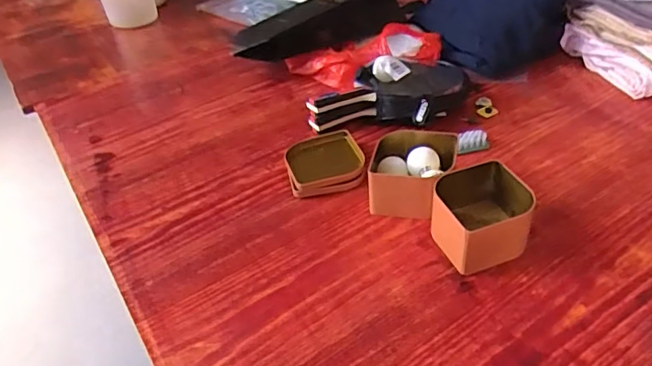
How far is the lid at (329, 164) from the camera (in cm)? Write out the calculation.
Endpoints: (287, 173), (364, 155)
Physical size ≈ 10.7 cm
Apparent size = sqrt((364 - 287)^2 + (173 - 155)^2) = 79 px
Focal length ≈ 530 px
Depth = focal length * physical size / apparent size = 530 * 10.7 / 79 = 71.8 cm
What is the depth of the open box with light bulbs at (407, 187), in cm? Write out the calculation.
Endpoints: (367, 168), (454, 167)
Physical size ≈ 10.5 cm
Apparent size = sqrt((454 - 367)^2 + (168 - 167)^2) = 87 px
Depth = focal length * physical size / apparent size = 530 * 10.5 / 87 = 64.0 cm
